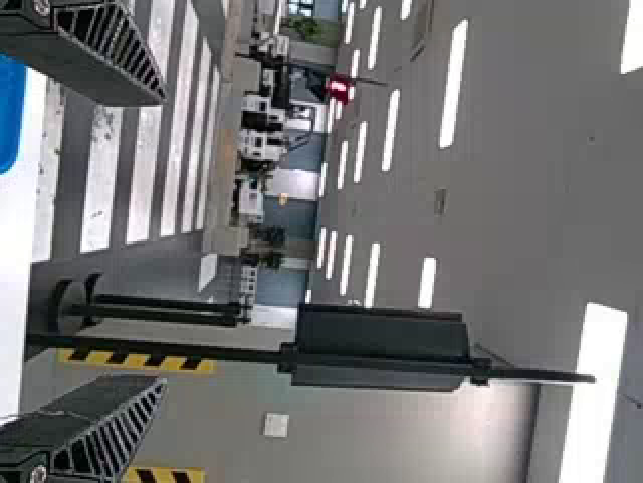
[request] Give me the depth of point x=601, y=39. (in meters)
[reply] 2.29 m.
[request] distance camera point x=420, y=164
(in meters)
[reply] 5.00 m.
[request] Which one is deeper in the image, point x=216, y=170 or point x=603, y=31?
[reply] Point x=216, y=170.
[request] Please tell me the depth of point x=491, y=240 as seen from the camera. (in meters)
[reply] 3.24 m.
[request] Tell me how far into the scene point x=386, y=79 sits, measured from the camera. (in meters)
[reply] 7.07 m.
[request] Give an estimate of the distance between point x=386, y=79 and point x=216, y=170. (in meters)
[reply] 3.13 m.
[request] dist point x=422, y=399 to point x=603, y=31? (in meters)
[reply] 2.23 m.
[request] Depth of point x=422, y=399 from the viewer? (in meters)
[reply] 2.38 m.
